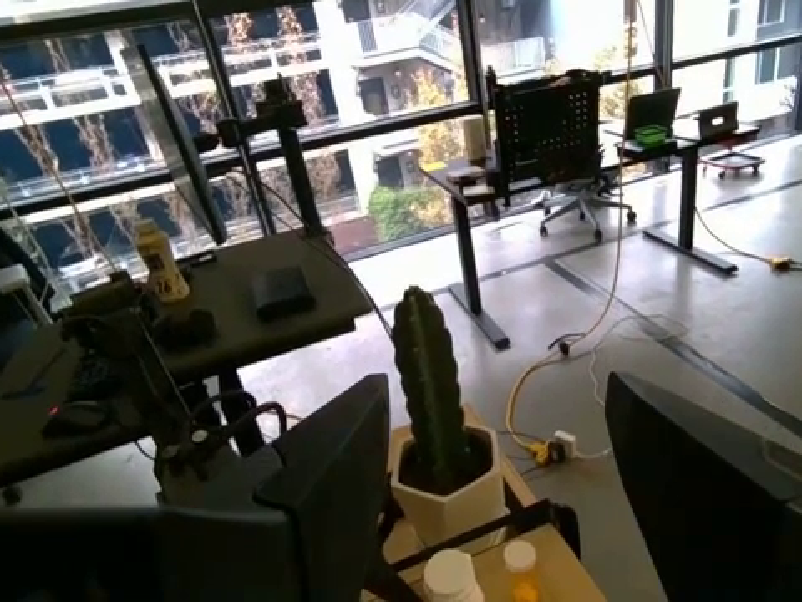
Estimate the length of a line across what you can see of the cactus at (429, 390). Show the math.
True size ≈ 6.1 cm
Opposite edges: (406, 395), (458, 384)
Apparent size = √((458 - 406)² + (395 - 384)²) = 53 px
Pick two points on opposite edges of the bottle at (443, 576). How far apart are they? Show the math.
True size ≈ 4.1 cm
Opposite edges: (423, 576), (475, 576)
Apparent size = 475 - 423 = 52 px
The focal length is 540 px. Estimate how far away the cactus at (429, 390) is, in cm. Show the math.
Depth = focal length · true size / apparent size = 540 · 6.1 / 53 = 62.2 cm
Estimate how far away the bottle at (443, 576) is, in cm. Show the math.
Depth = focal length · true size / apparent size = 540 · 4.1 / 52 = 42.6 cm
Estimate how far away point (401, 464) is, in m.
0.674
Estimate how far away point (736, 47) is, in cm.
444.5
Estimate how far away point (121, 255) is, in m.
3.326
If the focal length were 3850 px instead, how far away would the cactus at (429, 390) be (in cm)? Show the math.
Depth = focal length · true size / apparent size = 3850 · 6.1 / 53 = 443.1 cm
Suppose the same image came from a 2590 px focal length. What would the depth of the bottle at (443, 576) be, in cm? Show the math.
Depth = focal length · true size / apparent size = 2590 · 4.1 / 52 = 204.2 cm
